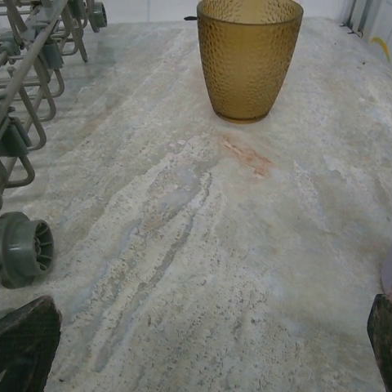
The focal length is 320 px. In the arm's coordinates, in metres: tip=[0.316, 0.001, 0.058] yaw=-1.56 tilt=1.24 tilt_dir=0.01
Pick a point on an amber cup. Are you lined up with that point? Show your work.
Amber cup: at (250, 57)
Where the gripper would land, going straight down: (213, 369)
Gap right in the picture ≈ 0.025 m
Gap up in the picture ≈ 0.171 m
Picture right, in the arm's axes = (cos(yaw), sin(yaw)) = (cos(-1.56), sin(-1.56)) = (0.011, -1.000)
Picture up, in the arm's axes = (-sin(yaw), cos(yaw)) = (1.000, 0.011)
Move = gap right * picture right + gap up * picture up = 0.025 * (0.011, -1.000) + 0.171 * (1.000, 0.011) = (0.171, -0.023) m
Target = tip + move = (0.316, 0.001) + (0.171, -0.023) = (0.487, -0.022) m
Length of the move = sqrt(0.171^2 + (-0.023)^2) = 0.173 m
Lined up (within 0.02 m)? 0.173 >= 0.02, so no
